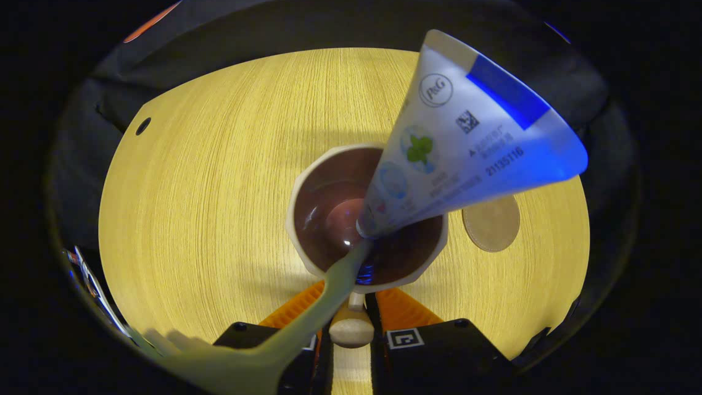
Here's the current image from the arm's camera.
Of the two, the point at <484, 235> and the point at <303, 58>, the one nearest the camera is the point at <484, 235>.
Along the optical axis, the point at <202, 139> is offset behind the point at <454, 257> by 4 cm.
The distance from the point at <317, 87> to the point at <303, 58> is 13 cm.
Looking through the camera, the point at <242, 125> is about 26 cm away.
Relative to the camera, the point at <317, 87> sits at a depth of 29 cm.
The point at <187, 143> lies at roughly 25 cm from the camera.
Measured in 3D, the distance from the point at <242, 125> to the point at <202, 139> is 8 cm.
